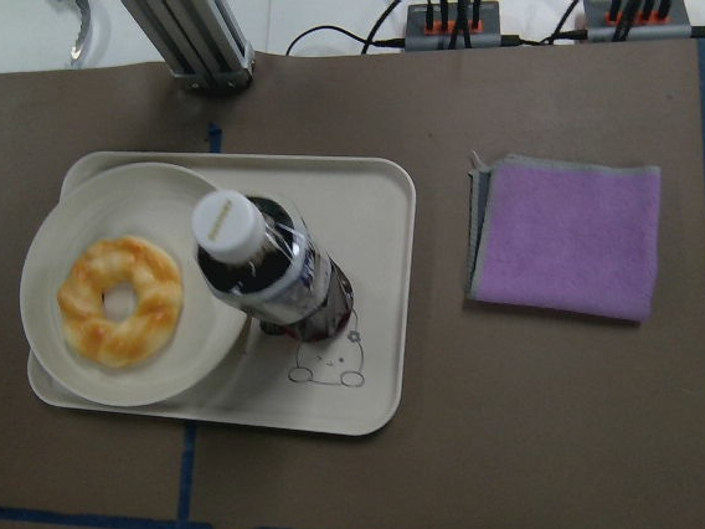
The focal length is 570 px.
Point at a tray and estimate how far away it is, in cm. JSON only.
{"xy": [335, 385], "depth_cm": 44.6}
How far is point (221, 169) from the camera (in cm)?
49.4
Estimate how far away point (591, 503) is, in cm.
40.5
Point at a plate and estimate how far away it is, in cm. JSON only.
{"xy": [148, 201], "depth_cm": 48.9}
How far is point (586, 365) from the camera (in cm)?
42.4
